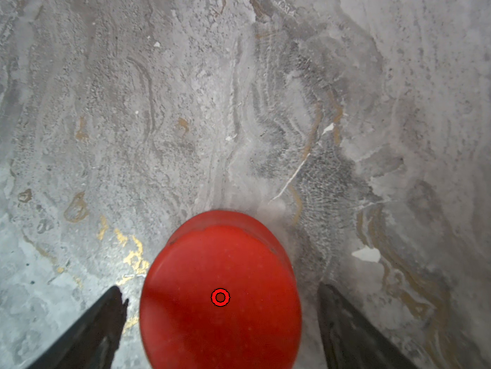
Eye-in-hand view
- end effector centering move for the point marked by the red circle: 0.002m left and 0.008m up.
